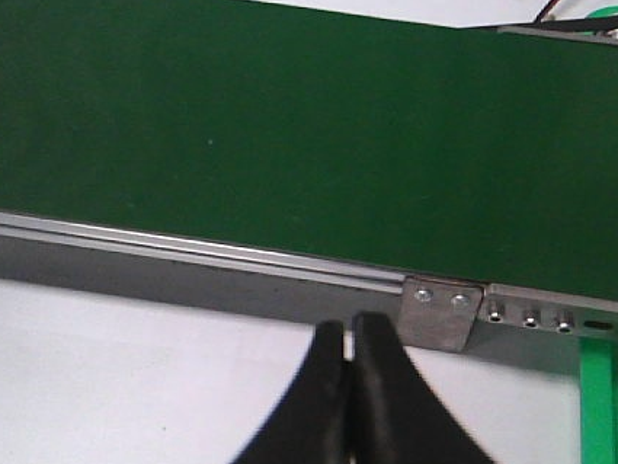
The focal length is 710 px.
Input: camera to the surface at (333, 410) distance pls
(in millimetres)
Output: Around 86 millimetres.
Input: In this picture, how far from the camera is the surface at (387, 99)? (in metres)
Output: Around 0.345 metres.
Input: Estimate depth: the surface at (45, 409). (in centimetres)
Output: Around 34.1 centimetres.
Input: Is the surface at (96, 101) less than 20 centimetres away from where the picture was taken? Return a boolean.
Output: False
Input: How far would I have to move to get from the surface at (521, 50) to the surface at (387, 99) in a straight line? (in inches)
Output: Around 3.1 inches.
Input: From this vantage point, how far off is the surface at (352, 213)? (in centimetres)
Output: Around 31.2 centimetres.
